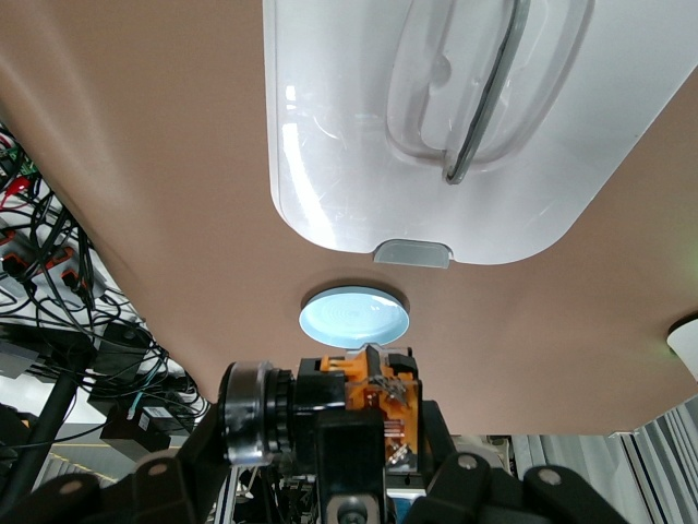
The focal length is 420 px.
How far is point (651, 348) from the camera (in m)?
0.798
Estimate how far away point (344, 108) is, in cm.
25.2
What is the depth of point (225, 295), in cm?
67.7
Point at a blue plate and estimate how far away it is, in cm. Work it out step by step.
Position in the image: (350, 317)
Edges: (300, 317), (408, 317)
Apparent span = 408 - 300 = 108 px
Physical span ≈ 17.9 cm
Distance from the camera = focal length × physical span / apparent span = 420 × 17.9 / 108 = 69.6 cm
